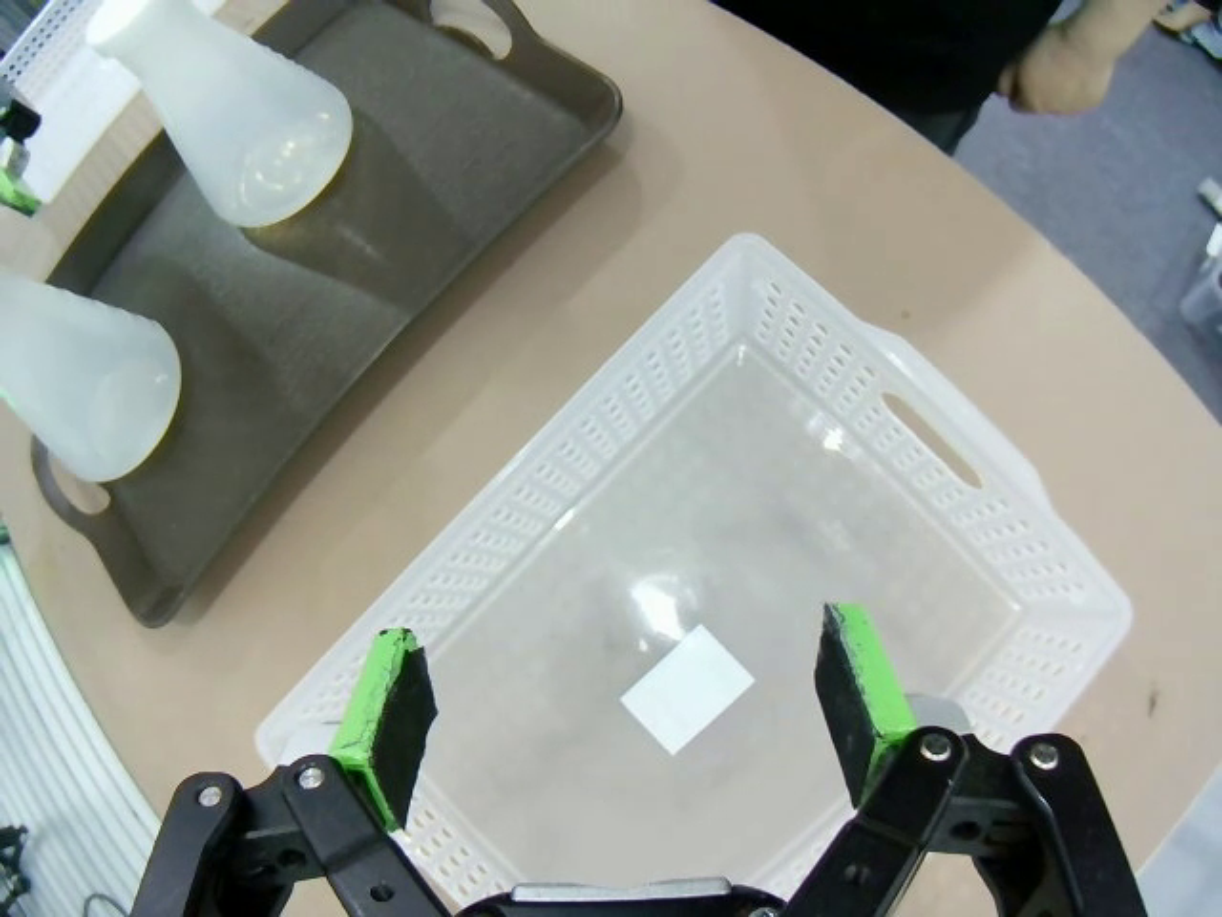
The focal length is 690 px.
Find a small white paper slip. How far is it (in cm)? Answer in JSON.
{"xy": [697, 679], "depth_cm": 30.0}
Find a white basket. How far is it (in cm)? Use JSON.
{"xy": [732, 469], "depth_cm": 30.9}
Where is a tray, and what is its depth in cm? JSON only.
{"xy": [277, 314], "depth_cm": 35.6}
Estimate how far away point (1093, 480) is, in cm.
28.3
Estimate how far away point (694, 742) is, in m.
0.296
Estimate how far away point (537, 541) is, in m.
0.318
